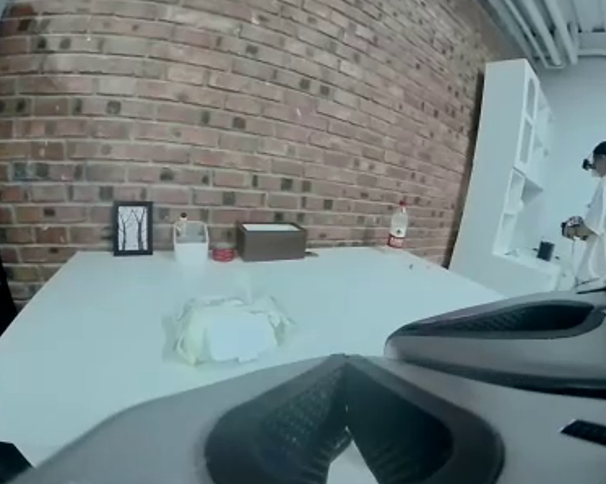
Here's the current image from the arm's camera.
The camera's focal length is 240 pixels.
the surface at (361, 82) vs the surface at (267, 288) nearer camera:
the surface at (267, 288)
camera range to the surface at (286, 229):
0.747 metres
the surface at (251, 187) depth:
0.780 metres
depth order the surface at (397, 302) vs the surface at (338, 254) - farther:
the surface at (338, 254)
